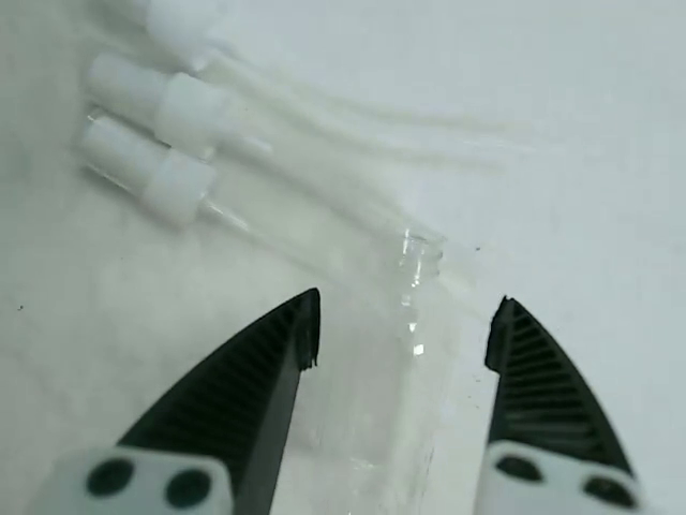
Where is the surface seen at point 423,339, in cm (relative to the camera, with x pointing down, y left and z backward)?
(3.4, -3.0, -20.1)

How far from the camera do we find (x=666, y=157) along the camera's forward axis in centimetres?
17.9

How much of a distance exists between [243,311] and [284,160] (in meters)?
0.06

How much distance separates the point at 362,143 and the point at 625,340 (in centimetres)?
13.2

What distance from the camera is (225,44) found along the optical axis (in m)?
0.16

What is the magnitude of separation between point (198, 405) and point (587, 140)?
0.521 feet

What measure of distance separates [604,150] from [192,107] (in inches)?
5.69

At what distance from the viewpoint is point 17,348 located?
18.5 centimetres

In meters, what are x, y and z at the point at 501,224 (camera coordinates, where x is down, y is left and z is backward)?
(-0.012, -0.057, -0.183)

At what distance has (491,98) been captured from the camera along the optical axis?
17.1 centimetres

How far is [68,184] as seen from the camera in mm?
170

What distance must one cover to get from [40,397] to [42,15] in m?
0.14

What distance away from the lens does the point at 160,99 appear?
0.500 feet

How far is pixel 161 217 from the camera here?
15.7 centimetres

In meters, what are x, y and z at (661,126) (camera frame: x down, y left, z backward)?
(-0.048, -0.113, -0.177)

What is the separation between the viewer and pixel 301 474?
0.21 metres

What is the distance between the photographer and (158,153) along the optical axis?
152mm

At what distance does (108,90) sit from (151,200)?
0.04m
